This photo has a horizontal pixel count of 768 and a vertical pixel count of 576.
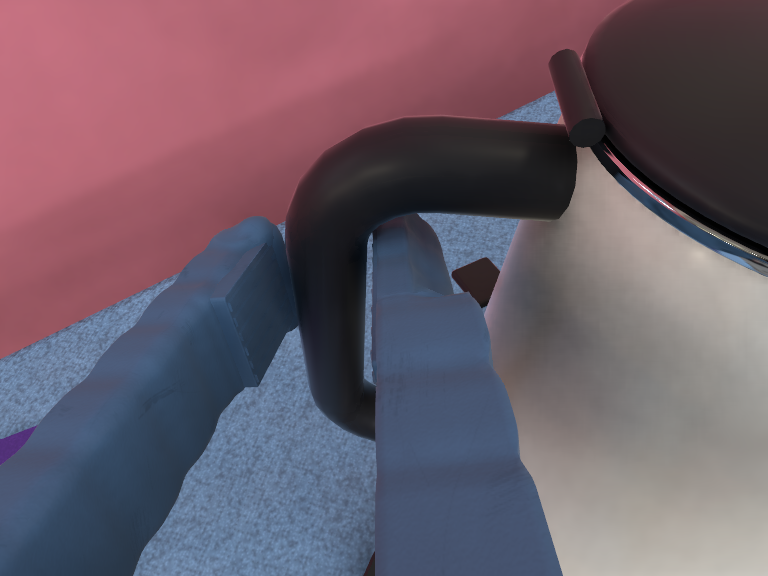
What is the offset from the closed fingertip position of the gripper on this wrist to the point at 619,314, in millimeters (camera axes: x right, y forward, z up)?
(54, -68, -22)

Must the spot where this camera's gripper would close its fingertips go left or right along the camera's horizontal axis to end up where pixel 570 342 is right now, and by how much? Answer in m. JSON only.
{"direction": "right", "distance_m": 0.049}

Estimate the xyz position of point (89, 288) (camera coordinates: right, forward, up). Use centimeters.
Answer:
(-38.7, 73.6, -0.1)

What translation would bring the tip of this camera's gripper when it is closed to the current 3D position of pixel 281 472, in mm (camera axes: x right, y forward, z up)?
(-70, 194, -144)

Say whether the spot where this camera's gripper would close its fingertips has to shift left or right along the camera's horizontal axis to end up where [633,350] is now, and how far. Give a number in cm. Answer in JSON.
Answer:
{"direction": "right", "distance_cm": 5.7}

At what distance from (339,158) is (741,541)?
0.468 feet

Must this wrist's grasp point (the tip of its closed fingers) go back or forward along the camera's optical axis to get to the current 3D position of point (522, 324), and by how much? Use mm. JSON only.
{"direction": "back", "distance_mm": 29}

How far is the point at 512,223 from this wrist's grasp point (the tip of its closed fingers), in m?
0.318

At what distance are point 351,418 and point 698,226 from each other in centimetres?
15.5

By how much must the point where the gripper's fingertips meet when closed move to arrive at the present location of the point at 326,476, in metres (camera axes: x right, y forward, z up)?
(-0.038, 0.188, -0.144)

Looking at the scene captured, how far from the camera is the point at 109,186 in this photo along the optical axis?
0.651m

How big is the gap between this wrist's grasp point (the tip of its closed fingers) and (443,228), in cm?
30.9

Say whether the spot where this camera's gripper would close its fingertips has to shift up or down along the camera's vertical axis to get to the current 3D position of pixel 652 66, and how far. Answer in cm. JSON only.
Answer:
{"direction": "up", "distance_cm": 3.1}

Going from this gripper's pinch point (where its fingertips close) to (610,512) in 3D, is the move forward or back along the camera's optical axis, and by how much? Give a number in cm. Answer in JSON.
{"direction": "back", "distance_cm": 3.2}

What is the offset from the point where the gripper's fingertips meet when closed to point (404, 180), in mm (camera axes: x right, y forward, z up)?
(6, -63, 9)

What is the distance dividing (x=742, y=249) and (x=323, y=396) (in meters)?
0.150

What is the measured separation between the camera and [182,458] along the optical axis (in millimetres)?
132

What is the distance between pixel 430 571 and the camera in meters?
0.066

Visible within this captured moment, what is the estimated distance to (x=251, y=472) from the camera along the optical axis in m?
0.390

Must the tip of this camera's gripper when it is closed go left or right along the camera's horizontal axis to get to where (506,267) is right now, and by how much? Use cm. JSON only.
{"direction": "right", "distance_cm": 4.1}
